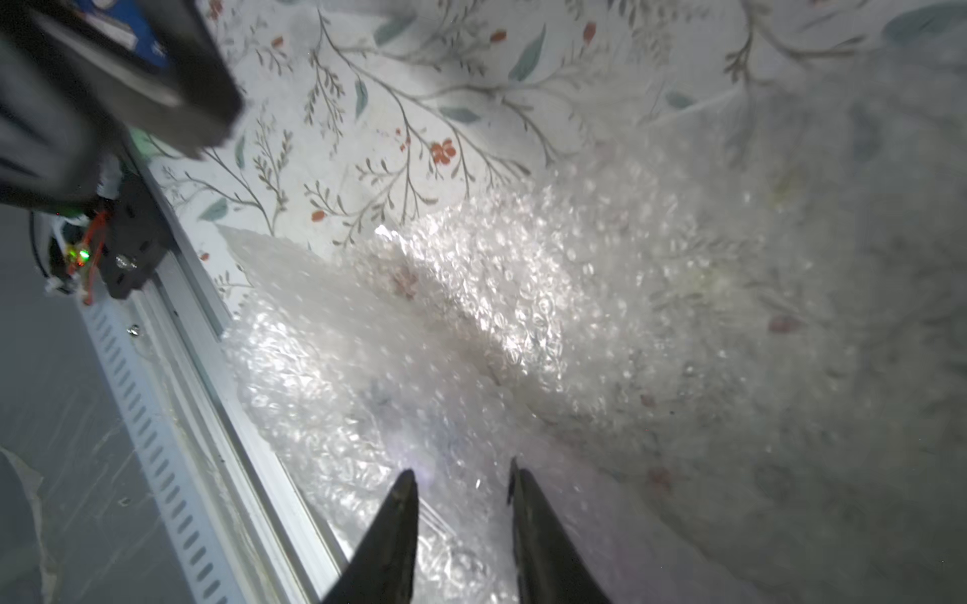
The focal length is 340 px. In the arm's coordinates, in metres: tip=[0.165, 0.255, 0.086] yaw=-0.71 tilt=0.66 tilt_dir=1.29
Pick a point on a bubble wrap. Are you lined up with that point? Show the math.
Bubble wrap: pixel (683, 321)
Spot straight below the gripper: (518, 427)
Offset right in the picture ≈ 0.073 m
Offset up in the picture ≈ 0.047 m
Picture right, in the arm's axes = (cos(yaw), sin(yaw)) = (cos(-0.71), sin(-0.71)) = (0.758, -0.652)
Picture up, in the arm's axes = (-sin(yaw), cos(yaw)) = (0.652, 0.758)
Move = offset right × picture right + offset up × picture up = 0.073 × (0.758, -0.652) + 0.047 × (0.652, 0.758) = (0.086, -0.012) m
Target = tip + move = (0.165, 0.255) + (0.086, -0.012) = (0.251, 0.243) m
Length of the move = √(0.086² + (-0.012)²) = 0.087 m
Lined up (within 0.02 m)? 0.087 ≥ 0.02, so no
